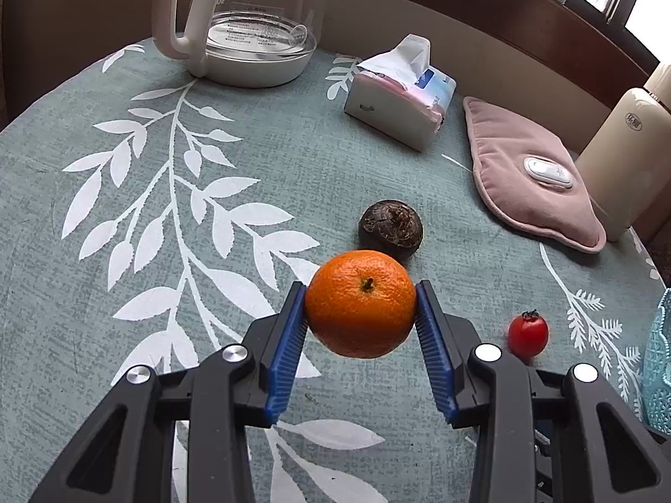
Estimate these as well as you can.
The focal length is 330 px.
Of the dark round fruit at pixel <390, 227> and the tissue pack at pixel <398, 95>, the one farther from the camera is the tissue pack.
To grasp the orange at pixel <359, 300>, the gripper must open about 1.5 inches.
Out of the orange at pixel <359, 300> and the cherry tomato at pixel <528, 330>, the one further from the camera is the cherry tomato.
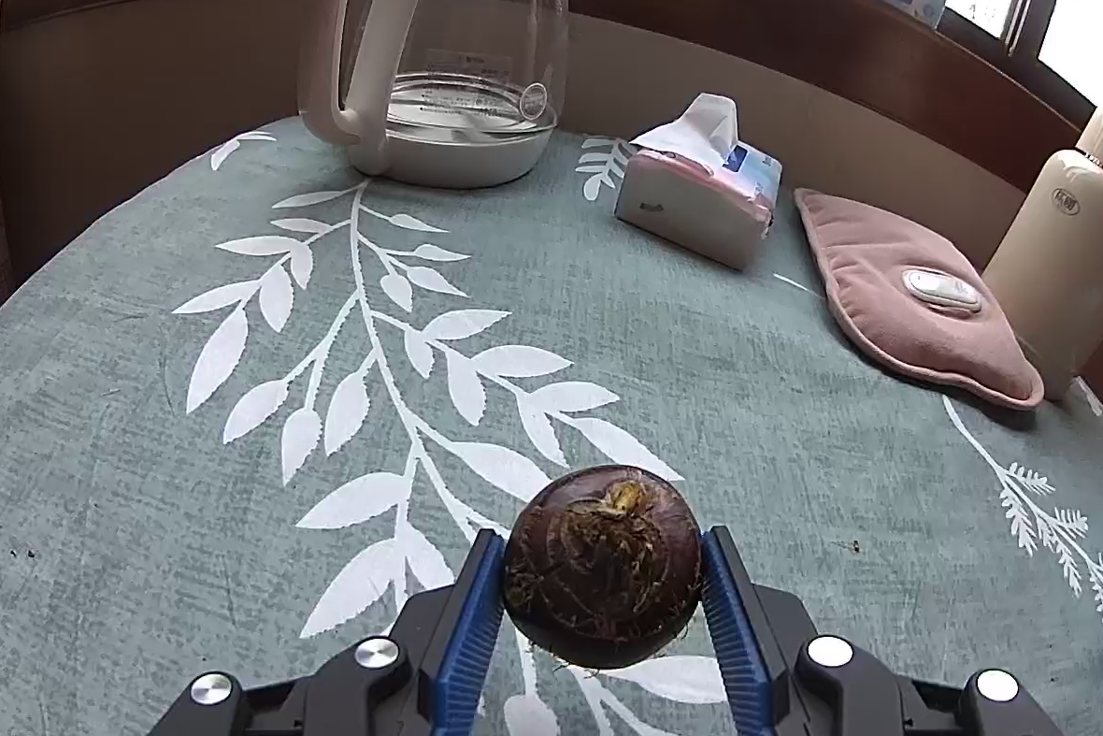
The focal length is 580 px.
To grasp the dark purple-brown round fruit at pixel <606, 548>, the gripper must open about 1.5 inches.
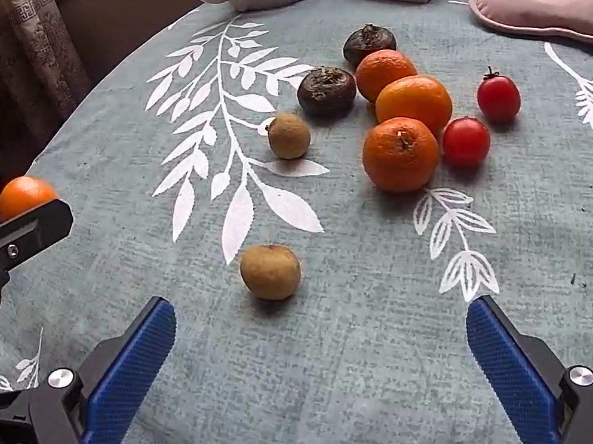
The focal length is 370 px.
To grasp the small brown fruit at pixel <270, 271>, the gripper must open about 1.1 inches.
